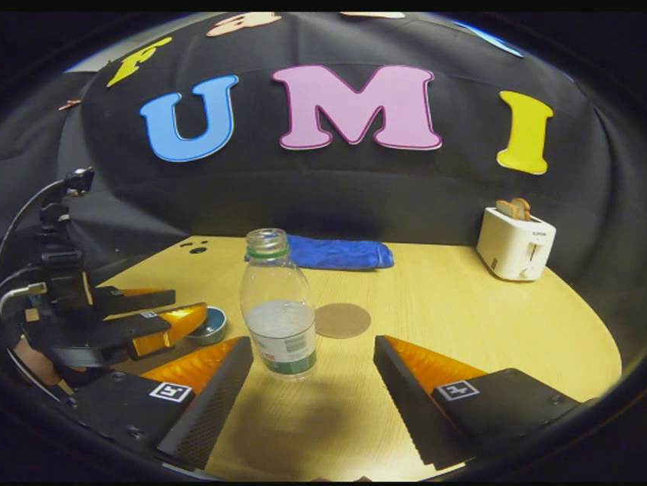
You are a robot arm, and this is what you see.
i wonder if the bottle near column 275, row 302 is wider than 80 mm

No.

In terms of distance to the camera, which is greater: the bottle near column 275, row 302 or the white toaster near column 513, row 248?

white toaster

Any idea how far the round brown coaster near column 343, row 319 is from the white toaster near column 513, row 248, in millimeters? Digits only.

447

